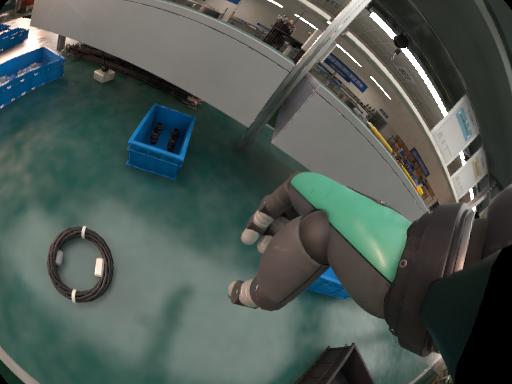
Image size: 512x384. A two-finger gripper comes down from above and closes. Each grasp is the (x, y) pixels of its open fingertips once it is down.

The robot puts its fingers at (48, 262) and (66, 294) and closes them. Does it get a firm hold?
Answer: No

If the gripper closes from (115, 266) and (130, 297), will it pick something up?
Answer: No

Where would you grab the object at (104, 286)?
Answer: [[92, 250], [106, 235]]

